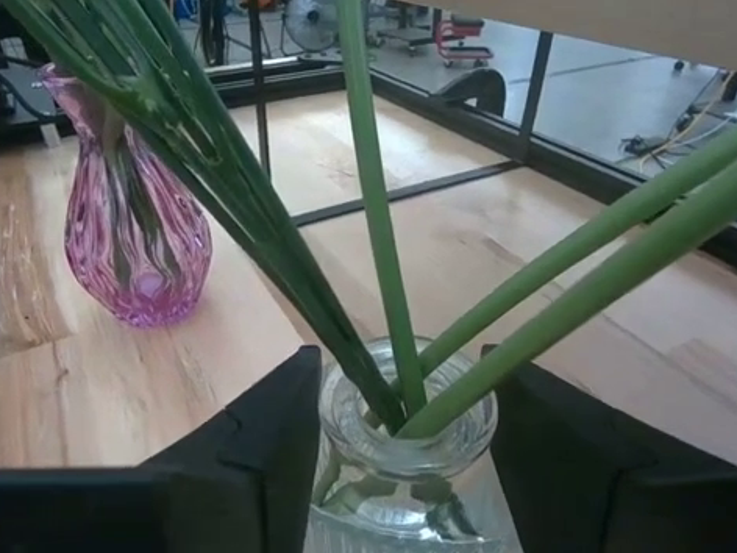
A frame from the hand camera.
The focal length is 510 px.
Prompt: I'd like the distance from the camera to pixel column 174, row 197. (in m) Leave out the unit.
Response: 0.211

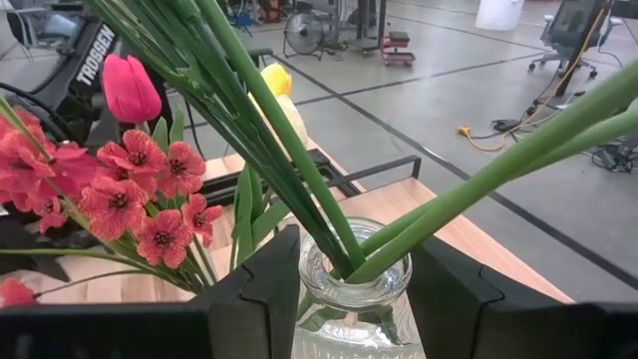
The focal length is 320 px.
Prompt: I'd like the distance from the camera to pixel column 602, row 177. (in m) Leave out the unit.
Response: 2.153

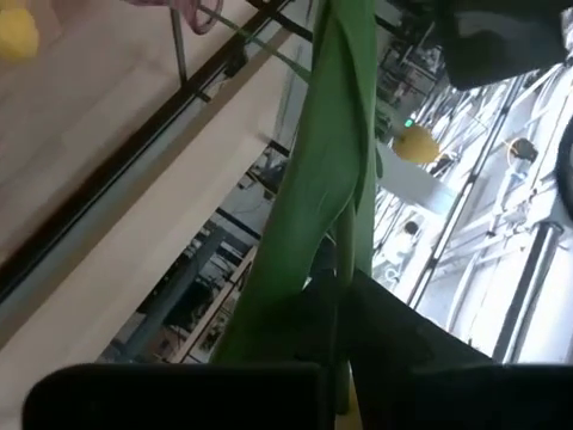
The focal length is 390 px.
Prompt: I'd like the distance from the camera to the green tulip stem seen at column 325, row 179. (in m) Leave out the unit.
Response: 0.086

